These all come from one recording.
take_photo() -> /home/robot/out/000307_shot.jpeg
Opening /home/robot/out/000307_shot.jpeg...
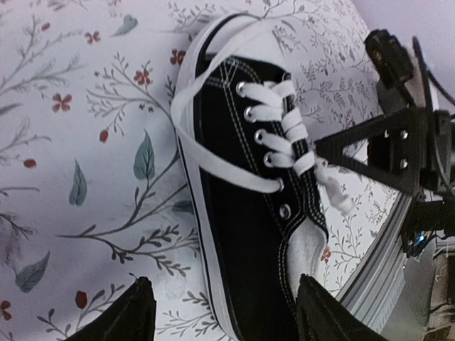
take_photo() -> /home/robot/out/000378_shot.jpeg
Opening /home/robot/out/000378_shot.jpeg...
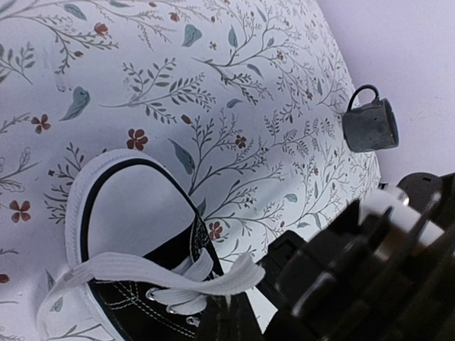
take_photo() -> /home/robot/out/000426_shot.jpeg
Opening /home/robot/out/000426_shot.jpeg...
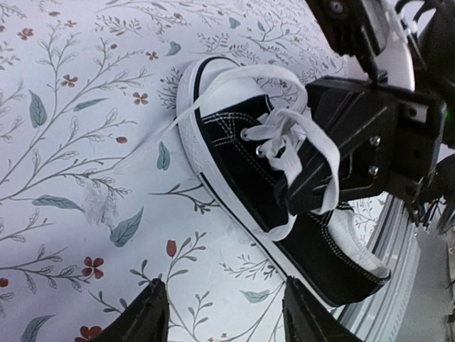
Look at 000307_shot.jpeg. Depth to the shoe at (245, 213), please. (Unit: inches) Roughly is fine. 6 inches
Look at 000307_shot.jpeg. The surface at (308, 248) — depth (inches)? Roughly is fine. 6 inches
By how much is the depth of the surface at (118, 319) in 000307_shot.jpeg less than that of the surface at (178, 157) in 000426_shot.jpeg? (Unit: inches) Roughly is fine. 5 inches
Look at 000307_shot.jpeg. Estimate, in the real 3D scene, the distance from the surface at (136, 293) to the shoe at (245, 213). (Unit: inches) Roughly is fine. 3 inches
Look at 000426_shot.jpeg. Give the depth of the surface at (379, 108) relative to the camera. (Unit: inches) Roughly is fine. 4 inches
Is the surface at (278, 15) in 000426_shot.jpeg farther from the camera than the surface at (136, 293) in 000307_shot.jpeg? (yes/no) yes
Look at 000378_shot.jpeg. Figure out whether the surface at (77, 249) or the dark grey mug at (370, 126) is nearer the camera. the surface at (77, 249)
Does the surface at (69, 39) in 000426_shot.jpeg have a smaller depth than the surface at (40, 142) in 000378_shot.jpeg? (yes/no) no
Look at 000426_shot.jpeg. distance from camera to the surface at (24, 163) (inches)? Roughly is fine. 5 inches
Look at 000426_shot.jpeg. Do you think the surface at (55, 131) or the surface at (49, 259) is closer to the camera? the surface at (49, 259)
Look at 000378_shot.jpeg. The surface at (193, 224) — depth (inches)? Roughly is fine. 6 inches
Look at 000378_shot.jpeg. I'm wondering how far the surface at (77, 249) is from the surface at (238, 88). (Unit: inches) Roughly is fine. 8 inches
